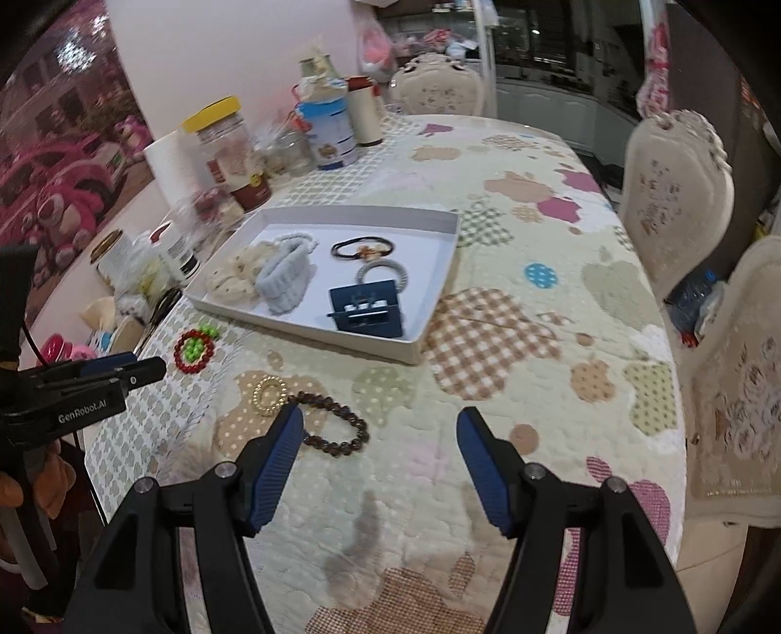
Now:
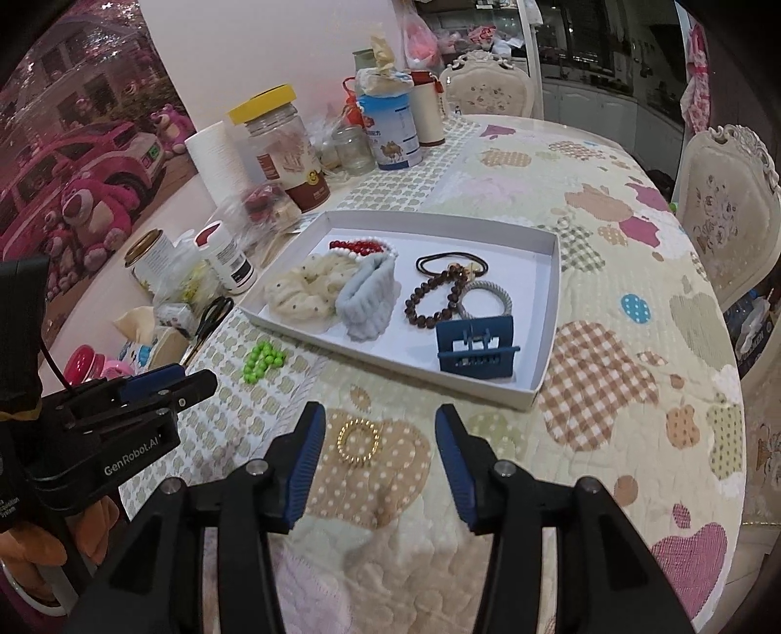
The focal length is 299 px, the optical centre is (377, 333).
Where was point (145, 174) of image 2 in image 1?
[109, 180]
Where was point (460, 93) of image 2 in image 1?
[412, 95]
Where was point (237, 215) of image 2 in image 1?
[188, 215]
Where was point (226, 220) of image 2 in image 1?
[177, 220]
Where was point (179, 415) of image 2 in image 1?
[134, 391]
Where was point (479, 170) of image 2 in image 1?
[407, 165]
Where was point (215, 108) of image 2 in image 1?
[174, 117]
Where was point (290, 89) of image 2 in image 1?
[236, 99]
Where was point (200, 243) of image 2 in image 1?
[154, 240]
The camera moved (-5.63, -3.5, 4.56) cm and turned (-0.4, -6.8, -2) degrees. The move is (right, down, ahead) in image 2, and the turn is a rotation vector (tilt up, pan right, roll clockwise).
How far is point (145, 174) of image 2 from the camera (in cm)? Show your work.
Match in image 1: (109, 180)
Lens distortion: too large to triangulate
Depth by eye: about 33.5 cm
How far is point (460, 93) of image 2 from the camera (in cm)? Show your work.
Match in image 1: (412, 95)
Lens distortion: too large to triangulate
Depth by eye: about 104.1 cm
